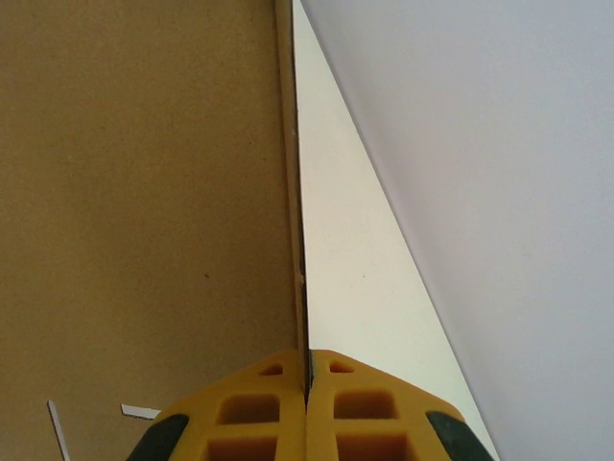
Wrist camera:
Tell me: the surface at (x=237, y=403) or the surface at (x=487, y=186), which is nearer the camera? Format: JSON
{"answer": "surface at (x=237, y=403)"}
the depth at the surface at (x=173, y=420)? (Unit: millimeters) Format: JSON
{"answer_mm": 62}
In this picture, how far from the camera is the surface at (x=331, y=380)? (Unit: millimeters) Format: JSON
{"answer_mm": 75}
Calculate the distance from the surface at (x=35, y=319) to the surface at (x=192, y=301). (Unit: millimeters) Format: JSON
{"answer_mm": 56}
